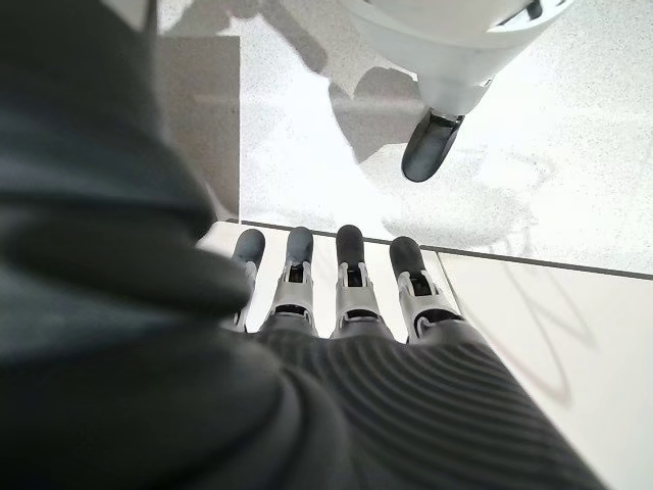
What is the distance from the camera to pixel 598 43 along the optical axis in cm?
46.8

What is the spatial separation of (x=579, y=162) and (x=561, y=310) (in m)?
0.286

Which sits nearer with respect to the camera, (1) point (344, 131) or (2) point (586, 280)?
(2) point (586, 280)

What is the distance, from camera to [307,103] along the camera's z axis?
58.9 centimetres

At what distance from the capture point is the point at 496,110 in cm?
51.7

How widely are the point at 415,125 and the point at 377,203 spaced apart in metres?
0.147

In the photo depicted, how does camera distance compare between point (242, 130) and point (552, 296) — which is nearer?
point (552, 296)

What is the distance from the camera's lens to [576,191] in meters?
0.520

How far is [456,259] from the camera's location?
0.485 m

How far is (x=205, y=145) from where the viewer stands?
64.2 centimetres

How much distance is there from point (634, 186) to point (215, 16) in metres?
0.750

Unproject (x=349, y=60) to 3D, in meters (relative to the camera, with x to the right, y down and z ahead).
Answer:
(0.077, -0.283, 0.556)

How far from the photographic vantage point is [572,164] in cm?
51.2

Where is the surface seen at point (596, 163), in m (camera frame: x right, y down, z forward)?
(0.449, -0.095, 0.506)

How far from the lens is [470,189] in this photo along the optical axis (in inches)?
21.58

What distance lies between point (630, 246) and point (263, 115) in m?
0.648
